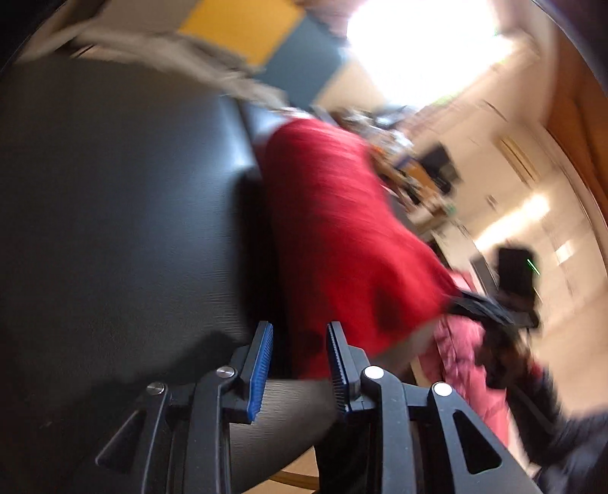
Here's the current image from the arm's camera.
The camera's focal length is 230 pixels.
how far the point at (220, 279) from the point at (436, 213)
a. 326.4 centimetres
b. 576.7 centimetres
a
What's the length of the vector from the point at (392, 184) to the point at (160, 107)?
a. 77.9 centimetres
b. 169.8 centimetres
c. 35.7 centimetres
d. 16.4 centimetres
b
Say the depth of the point at (220, 279).
a. 8.4 centimetres
b. 65.9 centimetres
c. 16.7 centimetres
d. 33.1 centimetres
c
How far back from the lens is the point at (392, 184)?
a. 159.9 centimetres
b. 19.6 centimetres
c. 39.4 centimetres
d. 79.4 centimetres
a
The point at (262, 202) or the point at (143, 284), which one's closer?
a. the point at (262, 202)
b. the point at (143, 284)
b
what depth is the point at (436, 213) at
a. 271.8 centimetres
b. 775.8 centimetres
c. 160.9 centimetres
d. 459.2 centimetres
a
